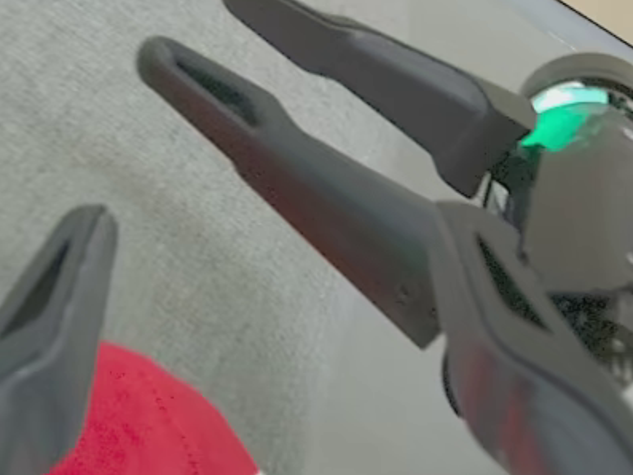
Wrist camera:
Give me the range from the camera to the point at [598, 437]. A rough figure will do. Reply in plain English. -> The distance from the camera to the point at [598, 437] is 7 cm.
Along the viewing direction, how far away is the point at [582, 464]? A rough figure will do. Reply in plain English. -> The point at [582, 464] is at a depth of 7 cm.
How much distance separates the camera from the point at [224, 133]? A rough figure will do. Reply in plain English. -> Measured from the camera, the point at [224, 133] is 14 cm away.
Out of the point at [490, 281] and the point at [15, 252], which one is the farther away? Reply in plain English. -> Of the point at [490, 281] and the point at [15, 252], the one sitting further away is the point at [15, 252].
